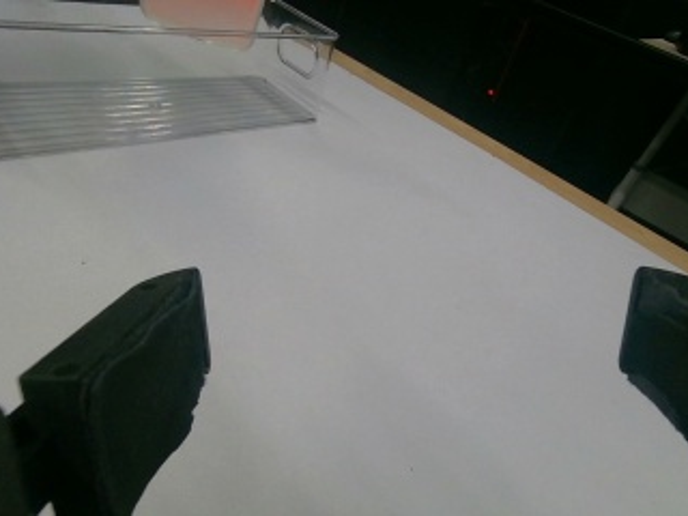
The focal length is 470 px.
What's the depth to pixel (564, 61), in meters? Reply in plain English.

Seen from the camera, pixel (564, 61) lies at a depth of 1.580 m.

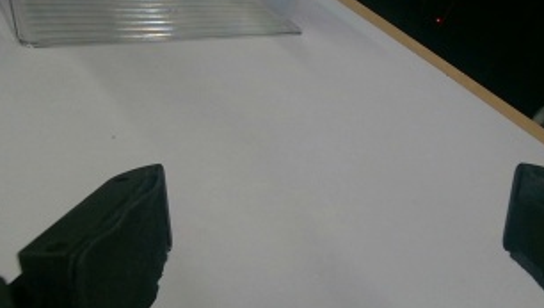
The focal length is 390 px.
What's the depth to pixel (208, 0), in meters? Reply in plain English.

Seen from the camera, pixel (208, 0) lies at a depth of 0.395 m.

